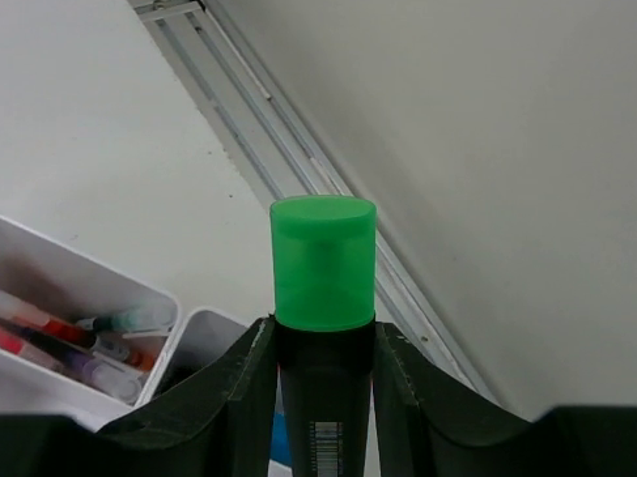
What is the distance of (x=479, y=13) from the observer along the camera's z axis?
331mm

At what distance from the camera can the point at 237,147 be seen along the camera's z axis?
17.58 inches

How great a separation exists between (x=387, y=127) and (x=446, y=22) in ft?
0.348

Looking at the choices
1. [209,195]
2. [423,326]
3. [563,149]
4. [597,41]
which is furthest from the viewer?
[423,326]

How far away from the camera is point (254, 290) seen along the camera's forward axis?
38.2cm

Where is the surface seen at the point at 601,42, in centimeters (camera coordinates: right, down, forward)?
(15.4, -10.7, 28.2)

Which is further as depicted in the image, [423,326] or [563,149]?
[423,326]

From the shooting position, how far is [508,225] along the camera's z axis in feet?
1.266

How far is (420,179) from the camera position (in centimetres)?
43.7

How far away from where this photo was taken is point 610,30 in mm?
276

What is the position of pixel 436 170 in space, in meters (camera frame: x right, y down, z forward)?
(0.095, -0.055, 0.419)

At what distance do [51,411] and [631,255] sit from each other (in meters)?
0.371

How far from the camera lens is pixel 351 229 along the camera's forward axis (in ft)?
0.389

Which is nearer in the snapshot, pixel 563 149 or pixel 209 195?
pixel 563 149

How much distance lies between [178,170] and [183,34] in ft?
0.514

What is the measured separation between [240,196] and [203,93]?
11.5cm

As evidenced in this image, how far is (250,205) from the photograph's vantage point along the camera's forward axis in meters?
0.410

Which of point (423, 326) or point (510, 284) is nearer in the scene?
point (510, 284)

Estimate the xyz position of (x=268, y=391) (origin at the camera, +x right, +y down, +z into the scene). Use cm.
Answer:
(-0.9, 2.7, 9.1)

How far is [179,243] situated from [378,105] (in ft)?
0.659

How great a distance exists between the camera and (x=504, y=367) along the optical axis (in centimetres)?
44.8

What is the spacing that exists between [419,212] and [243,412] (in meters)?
0.387

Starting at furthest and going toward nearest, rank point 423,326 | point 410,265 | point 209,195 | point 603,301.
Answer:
1. point 410,265
2. point 423,326
3. point 209,195
4. point 603,301
